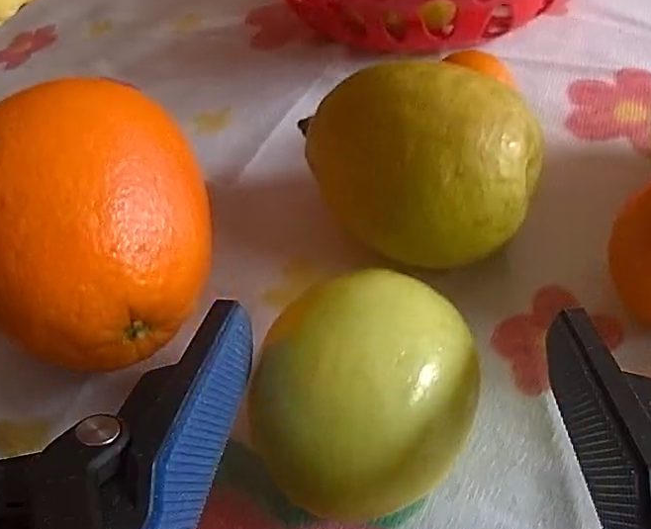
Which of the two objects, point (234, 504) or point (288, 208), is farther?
point (288, 208)

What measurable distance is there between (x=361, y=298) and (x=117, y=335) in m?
0.065

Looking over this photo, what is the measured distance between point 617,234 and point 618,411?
73 millimetres

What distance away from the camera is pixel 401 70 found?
0.156 metres

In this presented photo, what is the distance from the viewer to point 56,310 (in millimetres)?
136

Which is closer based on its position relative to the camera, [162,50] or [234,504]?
[234,504]

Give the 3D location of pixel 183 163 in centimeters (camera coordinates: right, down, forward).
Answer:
(-3.7, -2.5, 15.4)

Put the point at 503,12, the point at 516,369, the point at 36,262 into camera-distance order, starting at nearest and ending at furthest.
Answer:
the point at 36,262
the point at 516,369
the point at 503,12

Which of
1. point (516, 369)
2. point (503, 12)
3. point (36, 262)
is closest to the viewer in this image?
point (36, 262)

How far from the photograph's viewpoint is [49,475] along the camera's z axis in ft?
0.237

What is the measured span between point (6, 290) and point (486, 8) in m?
0.196

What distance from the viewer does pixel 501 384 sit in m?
0.151

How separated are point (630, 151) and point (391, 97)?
3.83 inches

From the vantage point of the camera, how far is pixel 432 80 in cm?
15.1

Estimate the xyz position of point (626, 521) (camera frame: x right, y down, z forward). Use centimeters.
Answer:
(4.0, 3.8, 7.2)

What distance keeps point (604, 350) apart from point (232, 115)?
0.198 m

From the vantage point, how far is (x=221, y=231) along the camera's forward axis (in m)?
0.210

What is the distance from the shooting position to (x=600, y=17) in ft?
0.817

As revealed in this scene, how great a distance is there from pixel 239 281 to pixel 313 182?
0.047 metres

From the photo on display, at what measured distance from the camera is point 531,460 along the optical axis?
13.6 centimetres

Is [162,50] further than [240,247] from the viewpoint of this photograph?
Yes

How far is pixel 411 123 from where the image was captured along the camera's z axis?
5.80 inches

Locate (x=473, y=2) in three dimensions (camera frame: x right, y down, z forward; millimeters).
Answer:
(56, -99, 213)
